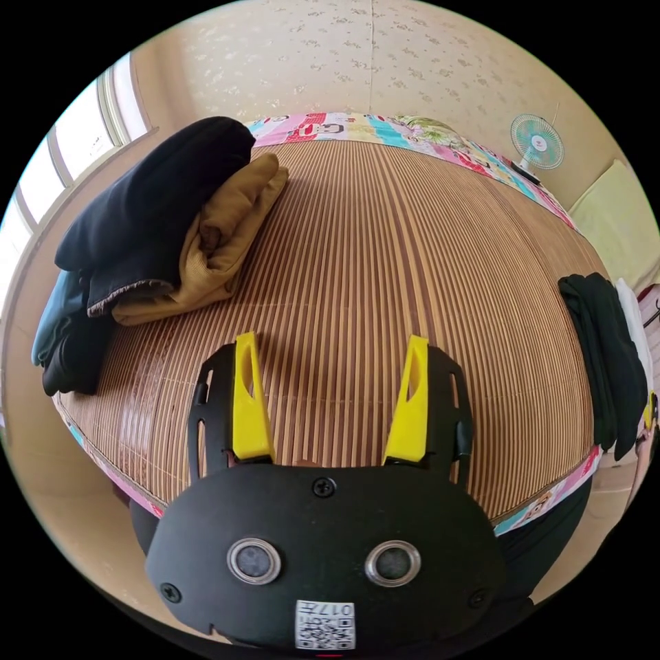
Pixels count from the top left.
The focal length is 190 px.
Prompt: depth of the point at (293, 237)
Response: The depth is 22.1 centimetres.

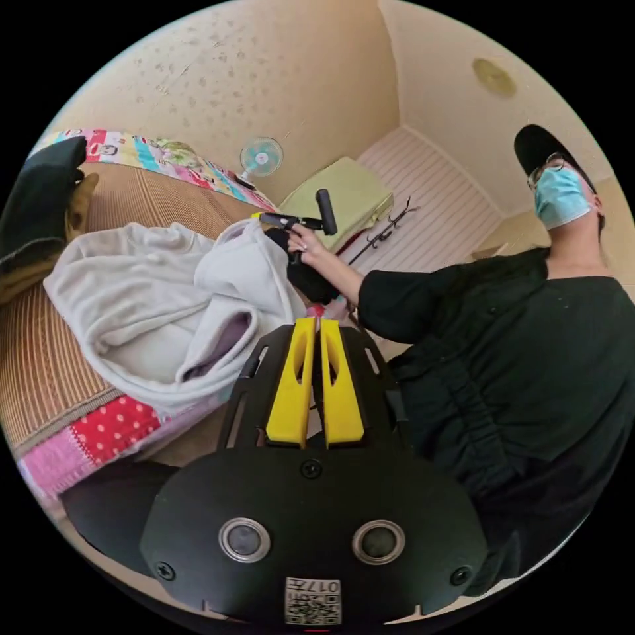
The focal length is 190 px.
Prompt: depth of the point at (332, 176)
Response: The depth is 207.5 centimetres.

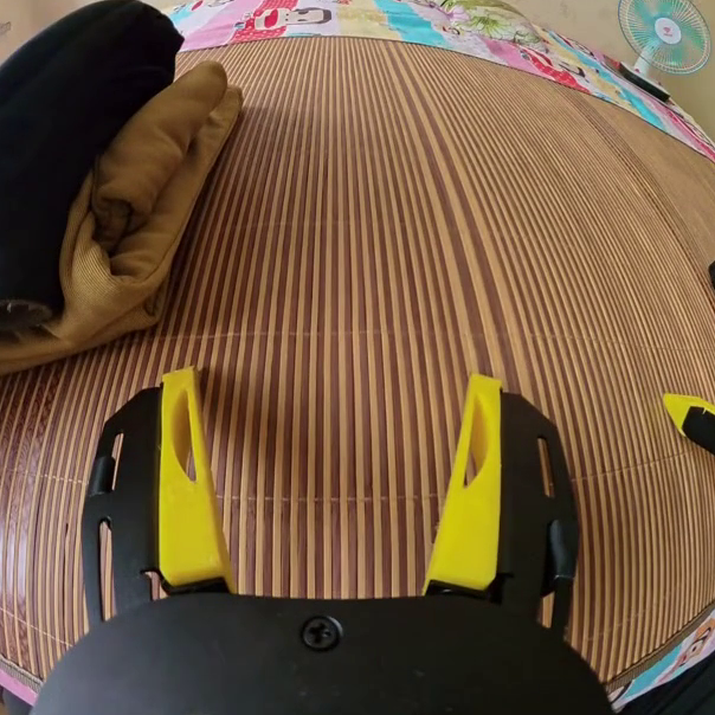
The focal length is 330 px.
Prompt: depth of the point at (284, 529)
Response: The depth is 13.4 centimetres.

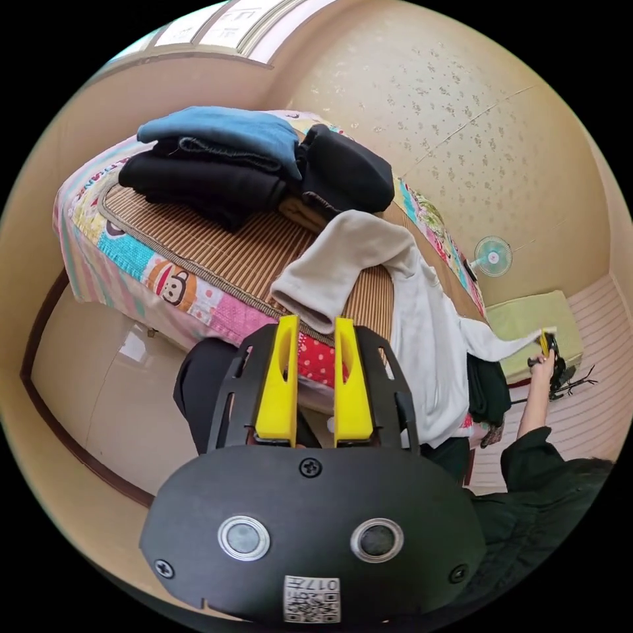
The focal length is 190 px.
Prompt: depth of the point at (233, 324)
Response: The depth is 22.0 centimetres.

